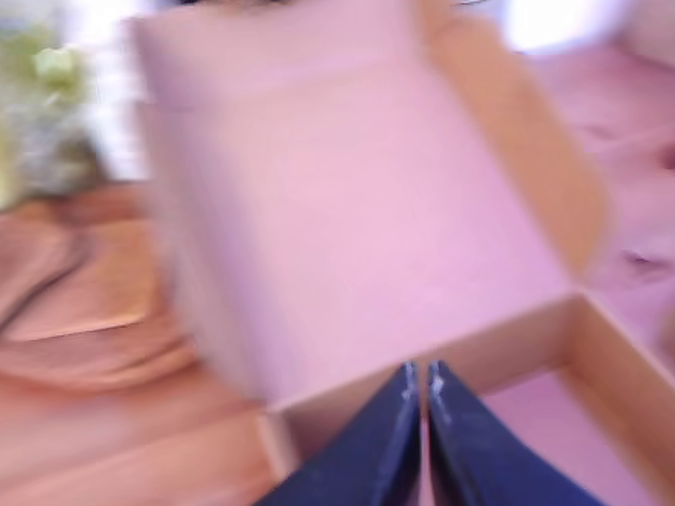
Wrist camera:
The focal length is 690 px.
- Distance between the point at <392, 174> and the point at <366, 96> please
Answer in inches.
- 2.3 in
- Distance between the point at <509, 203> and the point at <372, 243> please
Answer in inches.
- 3.4 in
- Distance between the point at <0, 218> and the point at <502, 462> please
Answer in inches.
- 20.5 in
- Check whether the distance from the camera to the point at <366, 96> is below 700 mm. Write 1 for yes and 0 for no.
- 1
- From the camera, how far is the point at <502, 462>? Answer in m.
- 0.090 m
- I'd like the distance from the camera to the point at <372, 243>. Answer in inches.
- 15.7 in
